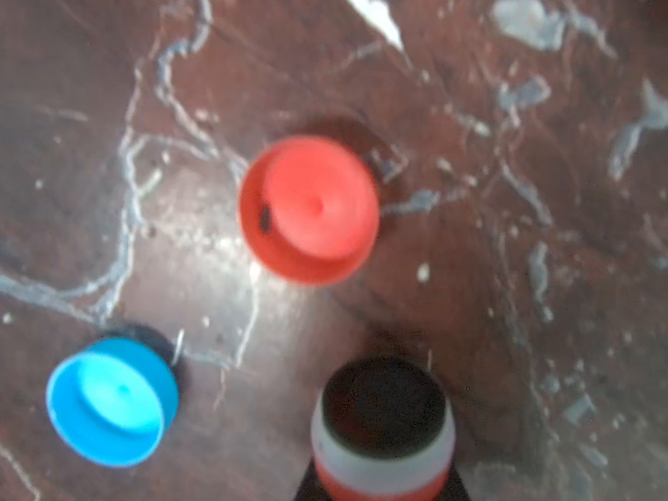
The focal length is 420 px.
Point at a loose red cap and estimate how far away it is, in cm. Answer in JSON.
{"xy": [309, 209], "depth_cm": 8.4}
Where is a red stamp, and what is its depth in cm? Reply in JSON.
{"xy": [382, 449], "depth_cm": 7.0}
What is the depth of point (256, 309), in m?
0.09
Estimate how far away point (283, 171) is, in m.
0.08
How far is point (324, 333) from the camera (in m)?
0.09
